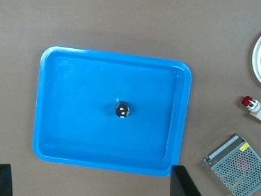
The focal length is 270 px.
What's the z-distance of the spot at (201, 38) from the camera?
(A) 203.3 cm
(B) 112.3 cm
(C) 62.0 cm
C
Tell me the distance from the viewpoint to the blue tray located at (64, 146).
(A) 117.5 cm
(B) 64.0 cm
B
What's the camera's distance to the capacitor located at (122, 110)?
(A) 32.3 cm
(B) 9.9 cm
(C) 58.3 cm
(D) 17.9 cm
C
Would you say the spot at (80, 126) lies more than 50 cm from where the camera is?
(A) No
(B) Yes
B
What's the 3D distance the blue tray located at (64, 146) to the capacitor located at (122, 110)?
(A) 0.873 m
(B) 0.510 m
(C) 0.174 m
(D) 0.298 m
C
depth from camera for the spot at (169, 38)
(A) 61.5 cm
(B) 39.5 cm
A
